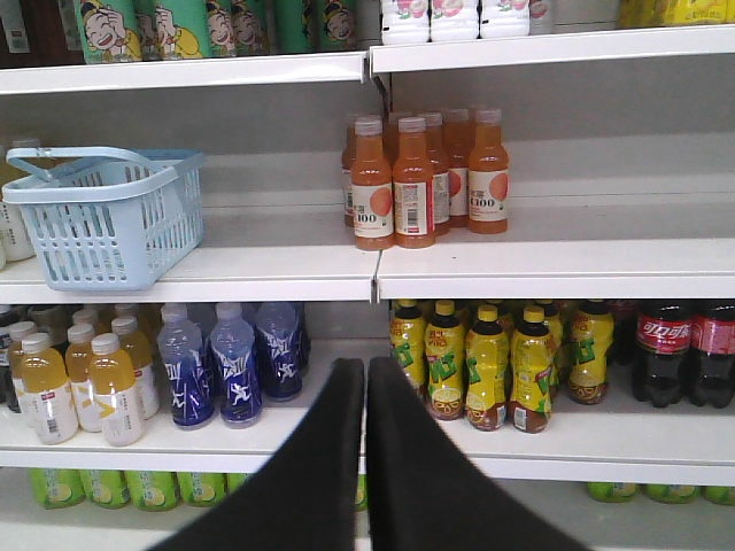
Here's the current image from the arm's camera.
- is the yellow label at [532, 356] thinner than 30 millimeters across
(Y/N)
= N
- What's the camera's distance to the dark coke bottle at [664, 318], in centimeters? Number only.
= 90.0
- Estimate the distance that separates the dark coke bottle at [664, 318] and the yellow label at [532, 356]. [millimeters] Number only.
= 227
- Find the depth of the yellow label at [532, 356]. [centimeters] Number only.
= 86.5
